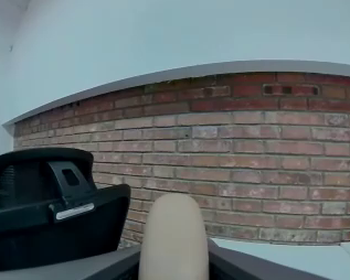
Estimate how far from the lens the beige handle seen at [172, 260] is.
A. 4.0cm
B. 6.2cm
B. 6.2cm
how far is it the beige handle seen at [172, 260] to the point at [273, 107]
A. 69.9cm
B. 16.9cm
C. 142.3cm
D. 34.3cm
A. 69.9cm
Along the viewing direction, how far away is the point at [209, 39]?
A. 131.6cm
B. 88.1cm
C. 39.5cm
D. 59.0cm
D. 59.0cm
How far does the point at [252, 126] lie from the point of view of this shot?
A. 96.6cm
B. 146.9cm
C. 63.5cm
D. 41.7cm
C. 63.5cm
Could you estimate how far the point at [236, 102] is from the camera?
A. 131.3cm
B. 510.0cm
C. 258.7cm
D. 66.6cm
D. 66.6cm
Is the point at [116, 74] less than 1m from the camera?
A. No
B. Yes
B. Yes
